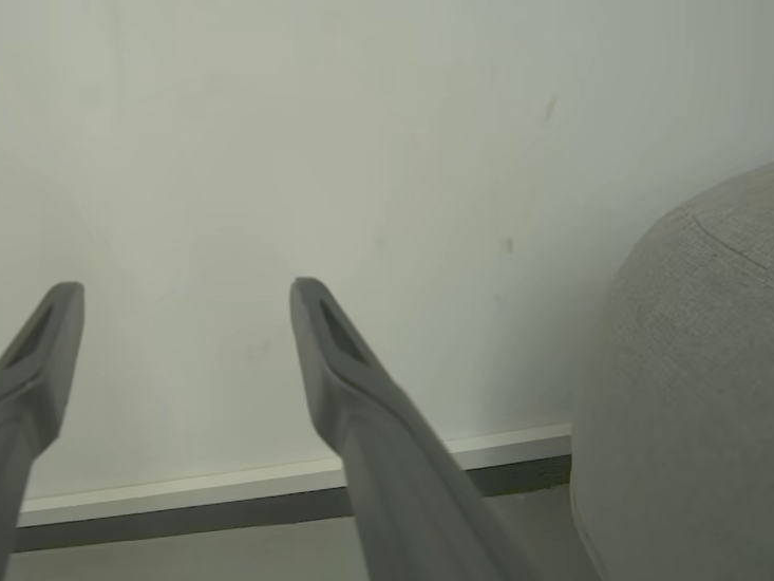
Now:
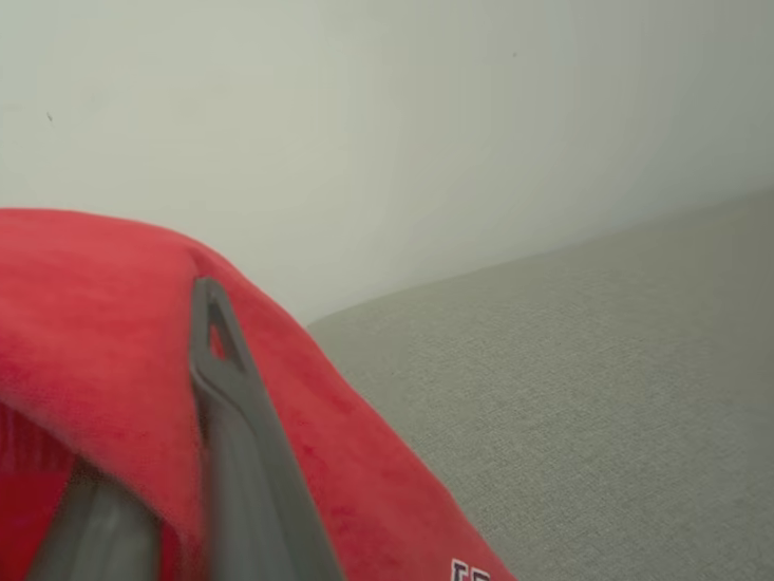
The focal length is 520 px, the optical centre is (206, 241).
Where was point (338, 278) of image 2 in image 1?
[747, 107]
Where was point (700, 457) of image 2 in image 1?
out of view
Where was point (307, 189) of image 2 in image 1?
out of view
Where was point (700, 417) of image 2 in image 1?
out of view
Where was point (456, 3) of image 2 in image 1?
out of view
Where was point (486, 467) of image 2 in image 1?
out of view
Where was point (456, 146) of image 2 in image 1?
out of view
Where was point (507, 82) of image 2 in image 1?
out of view
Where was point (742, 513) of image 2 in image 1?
out of view
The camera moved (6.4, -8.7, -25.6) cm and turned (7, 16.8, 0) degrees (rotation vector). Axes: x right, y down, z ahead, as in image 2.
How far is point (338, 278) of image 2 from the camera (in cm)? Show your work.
Match in image 1: (747, 107)
Lens distortion: too large to triangulate
Depth by eye ~ 65.4 cm
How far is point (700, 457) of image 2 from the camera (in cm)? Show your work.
Match in image 1: out of view, so can't triangulate
Depth by eye ~ 26.0 cm
